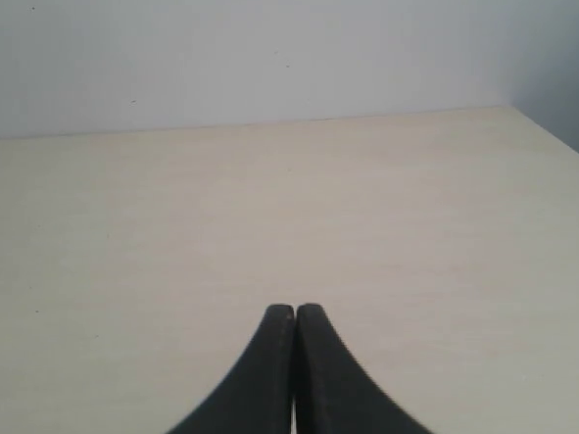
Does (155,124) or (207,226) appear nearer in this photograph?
(207,226)

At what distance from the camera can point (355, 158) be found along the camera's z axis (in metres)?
0.59

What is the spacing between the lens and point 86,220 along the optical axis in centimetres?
49.2

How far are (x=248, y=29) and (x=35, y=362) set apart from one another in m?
0.45

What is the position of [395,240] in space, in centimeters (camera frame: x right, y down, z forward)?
(9.9, 2.2, 45.4)

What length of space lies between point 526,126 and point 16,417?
0.66 m

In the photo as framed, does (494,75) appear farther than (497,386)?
Yes

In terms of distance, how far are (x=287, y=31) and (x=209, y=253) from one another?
1.079 ft

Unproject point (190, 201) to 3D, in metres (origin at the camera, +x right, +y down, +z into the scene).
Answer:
(-0.107, -0.017, 0.521)

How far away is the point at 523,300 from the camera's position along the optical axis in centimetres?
38.7

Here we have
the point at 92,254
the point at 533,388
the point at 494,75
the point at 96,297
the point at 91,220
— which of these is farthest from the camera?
the point at 494,75

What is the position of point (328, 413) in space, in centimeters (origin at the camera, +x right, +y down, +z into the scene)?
(0.6, 2.9, 7.3)

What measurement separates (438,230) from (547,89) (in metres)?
0.40

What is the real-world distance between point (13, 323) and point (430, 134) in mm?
521

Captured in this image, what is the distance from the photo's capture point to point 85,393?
32.6 cm

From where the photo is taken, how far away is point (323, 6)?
1.981 feet

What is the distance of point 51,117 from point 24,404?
44.8cm

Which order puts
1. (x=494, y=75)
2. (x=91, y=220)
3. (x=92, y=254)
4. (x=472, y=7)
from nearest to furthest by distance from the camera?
(x=92, y=254) < (x=91, y=220) < (x=472, y=7) < (x=494, y=75)

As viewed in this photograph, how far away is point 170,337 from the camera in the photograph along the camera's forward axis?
0.36m

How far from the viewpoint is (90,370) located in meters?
0.34

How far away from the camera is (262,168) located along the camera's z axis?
22.76 inches

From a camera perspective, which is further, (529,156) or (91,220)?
(529,156)

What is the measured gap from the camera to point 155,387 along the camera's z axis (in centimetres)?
32.8
